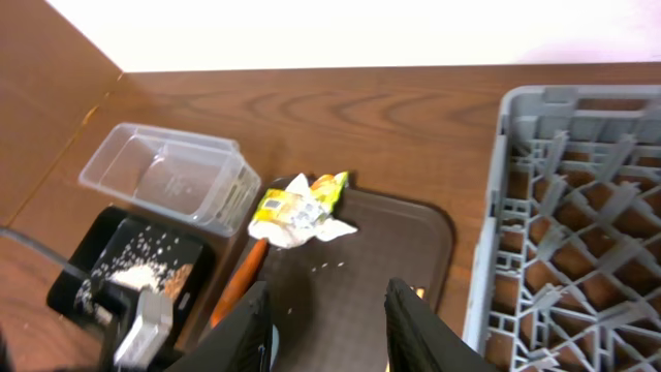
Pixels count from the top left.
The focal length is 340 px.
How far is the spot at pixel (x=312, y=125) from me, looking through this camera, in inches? ~23.3 in
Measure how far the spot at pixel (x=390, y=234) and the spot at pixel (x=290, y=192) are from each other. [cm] ~16.2 cm
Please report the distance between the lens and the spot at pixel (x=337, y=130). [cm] ~56.5 cm
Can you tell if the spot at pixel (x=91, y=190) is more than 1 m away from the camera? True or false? false
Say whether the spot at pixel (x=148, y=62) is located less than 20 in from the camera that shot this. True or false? false
